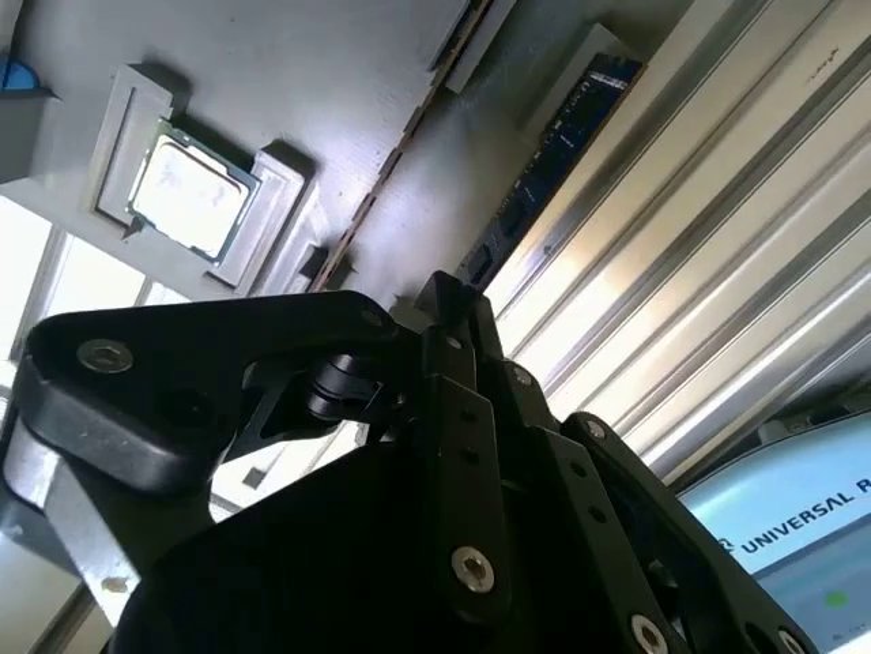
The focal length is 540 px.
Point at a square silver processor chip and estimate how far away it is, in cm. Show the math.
Position in the image: (192, 194)
Opposite edges: (143, 167), (240, 219)
Apparent size = √((240 - 143)² + (219 - 167)²) = 110 px
Actual size ≈ 3.6 cm
Depth = focal length × actual size / apparent size = 540 × 3.6 / 110 = 17.7 cm
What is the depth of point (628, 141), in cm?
18.2
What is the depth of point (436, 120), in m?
0.176
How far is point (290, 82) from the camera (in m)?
0.174
